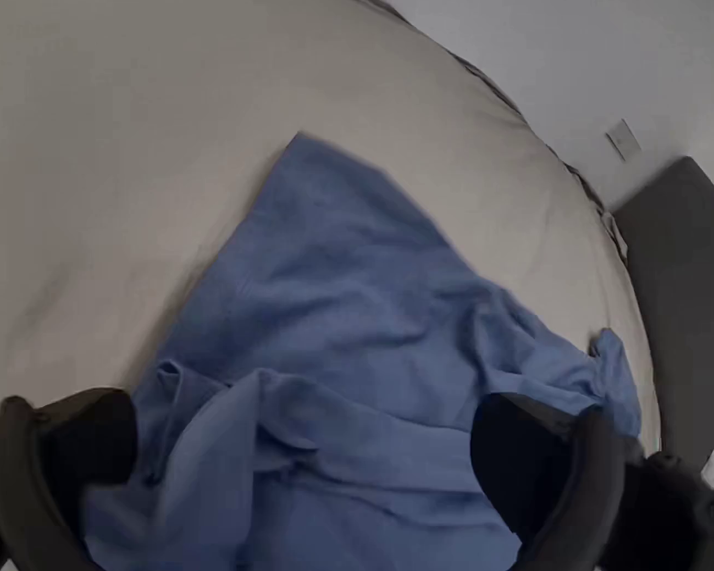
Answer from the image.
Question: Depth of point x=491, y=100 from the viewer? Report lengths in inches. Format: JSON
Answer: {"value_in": 27}

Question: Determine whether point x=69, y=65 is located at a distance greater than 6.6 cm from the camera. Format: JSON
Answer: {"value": true}

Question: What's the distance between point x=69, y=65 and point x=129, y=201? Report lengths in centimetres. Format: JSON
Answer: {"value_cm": 15}

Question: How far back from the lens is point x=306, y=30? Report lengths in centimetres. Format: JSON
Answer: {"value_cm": 32}

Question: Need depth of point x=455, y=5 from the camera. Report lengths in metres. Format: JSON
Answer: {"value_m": 0.63}

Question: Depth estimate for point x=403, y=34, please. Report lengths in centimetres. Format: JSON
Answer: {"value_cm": 57}

